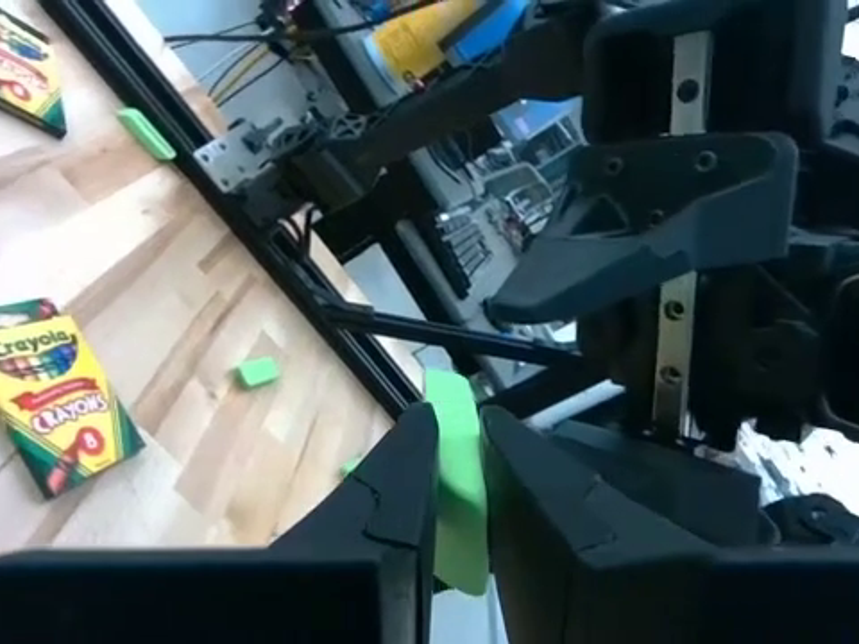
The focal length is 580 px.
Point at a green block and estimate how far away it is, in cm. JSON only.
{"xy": [136, 124], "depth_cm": 53.9}
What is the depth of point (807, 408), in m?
0.160
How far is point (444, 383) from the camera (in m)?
0.117
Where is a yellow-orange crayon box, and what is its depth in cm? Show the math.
Position in the image: (29, 360)
Edges: (9, 327), (98, 472)
Span in the image = sqrt((98 - 9)^2 + (472 - 327)^2) = 170 px
Real span: about 9.7 cm
Distance from the camera = focal length * real span / span in the image = 580 * 9.7 / 170 = 33.1 cm
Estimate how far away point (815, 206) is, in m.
0.223
